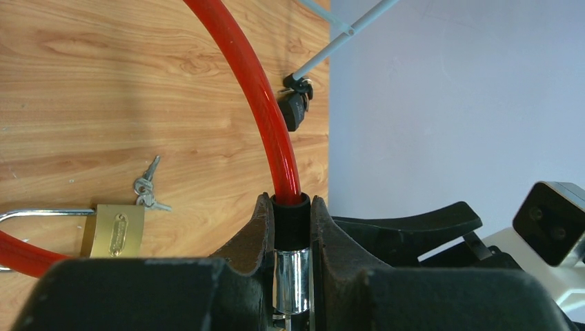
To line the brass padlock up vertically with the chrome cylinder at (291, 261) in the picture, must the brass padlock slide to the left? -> No.
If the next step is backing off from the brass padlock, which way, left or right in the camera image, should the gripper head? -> Right.
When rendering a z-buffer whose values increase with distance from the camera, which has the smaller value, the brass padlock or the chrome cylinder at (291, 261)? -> The chrome cylinder.
